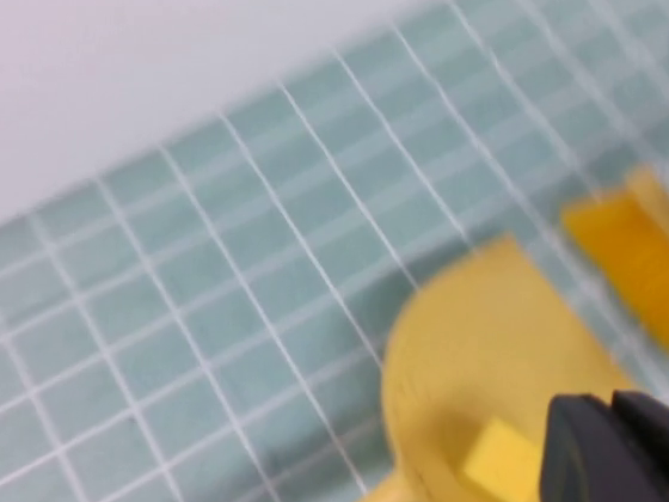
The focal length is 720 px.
> Which of these two is further from the camera: pixel (387, 67), the brush at pixel (637, 267)?
Options: pixel (387, 67) | the brush at pixel (637, 267)
pixel (387, 67)
> Which one is farther, camera-wise: pixel (539, 31) or pixel (299, 335)?
Options: pixel (299, 335) | pixel (539, 31)
pixel (539, 31)
> I'd like to know the distance between the brush at pixel (637, 267) and pixel (229, 28).
Options: 175mm | 320mm | 1061mm | 582mm
320mm
> Compute the depth of pixel (221, 446) in camera coordinates.
Options: 891mm | 453mm | 1753mm | 230mm
453mm
> So how far away from us is pixel (152, 420) in this picture?
Options: 459mm | 665mm | 317mm
459mm
> is the camera less than 1000mm away from pixel (446, 236)
Options: Yes | No
Yes
> Say the depth of pixel (229, 28).
Options: 227mm | 480mm
480mm
